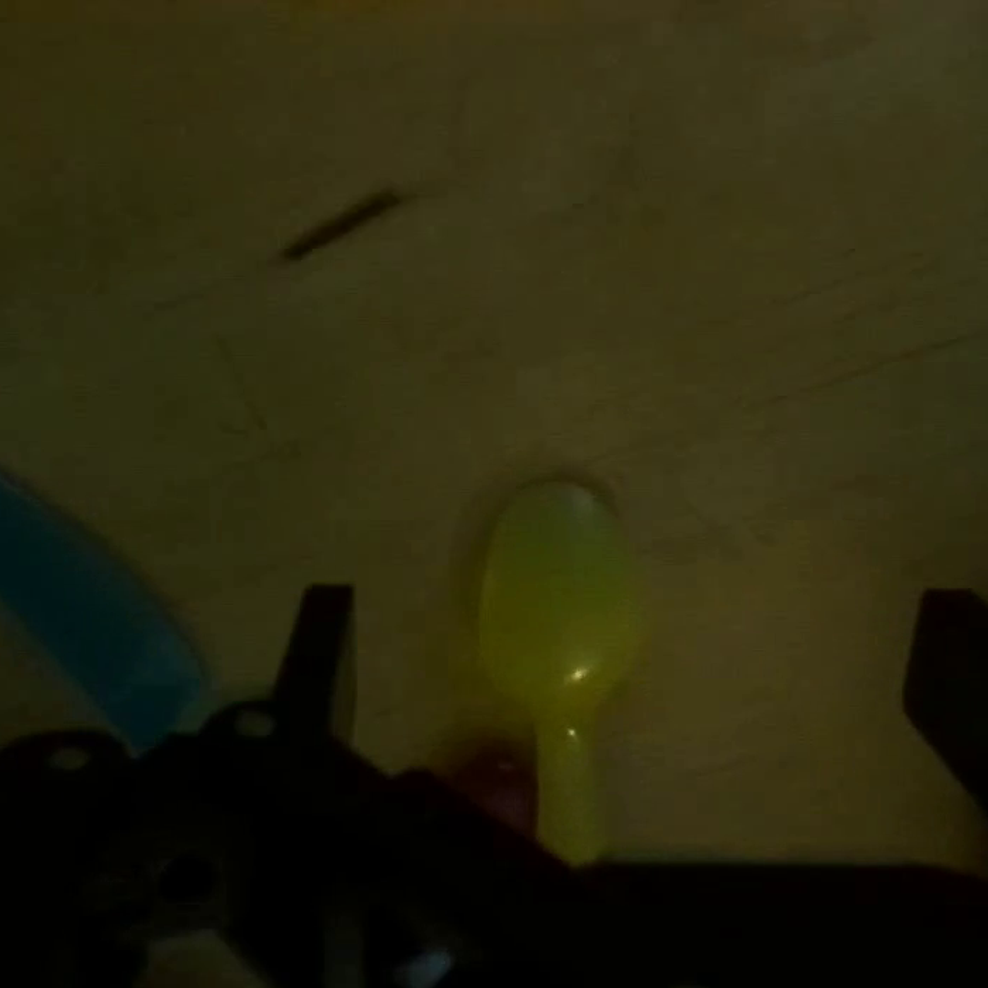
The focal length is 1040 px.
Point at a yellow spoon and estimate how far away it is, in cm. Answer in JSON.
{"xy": [560, 609], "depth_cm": 20.2}
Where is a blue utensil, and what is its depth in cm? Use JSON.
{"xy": [37, 573], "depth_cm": 19.1}
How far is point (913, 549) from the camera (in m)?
0.210
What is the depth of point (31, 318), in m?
0.166
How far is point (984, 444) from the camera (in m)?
0.199
